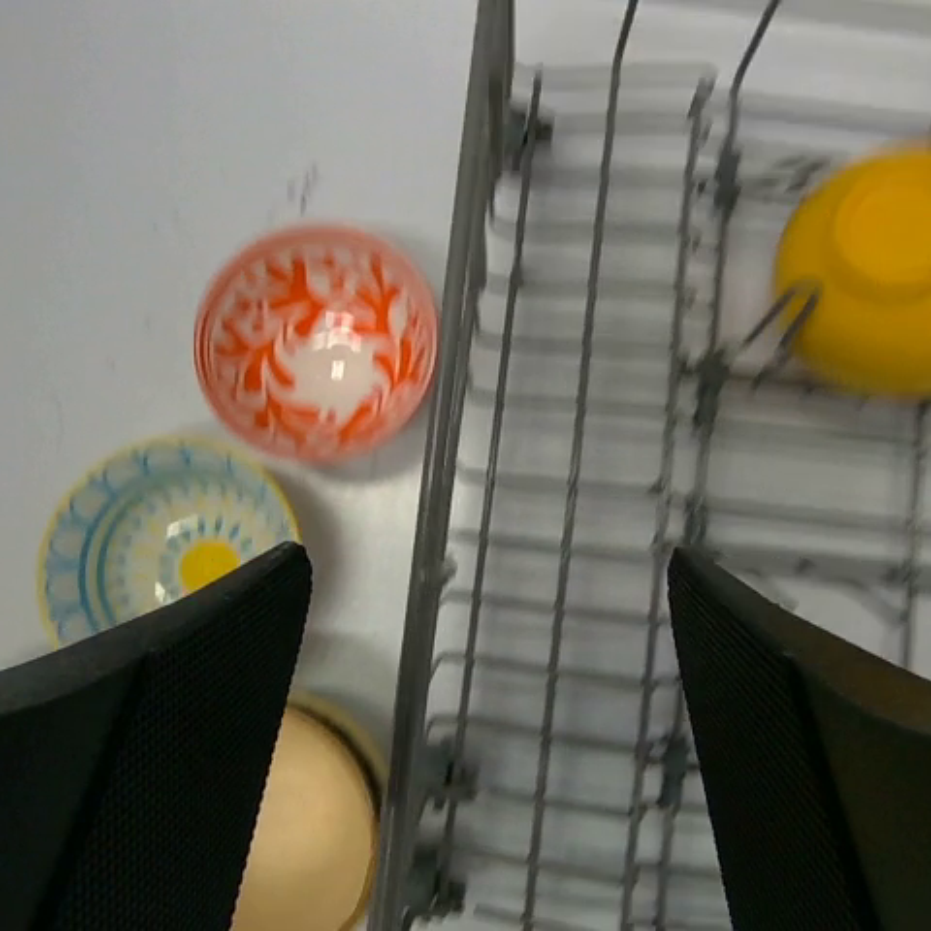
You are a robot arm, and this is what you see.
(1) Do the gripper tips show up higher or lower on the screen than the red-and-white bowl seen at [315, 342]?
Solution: lower
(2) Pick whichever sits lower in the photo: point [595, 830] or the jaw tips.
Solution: point [595, 830]
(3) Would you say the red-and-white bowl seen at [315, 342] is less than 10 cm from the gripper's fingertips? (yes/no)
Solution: no
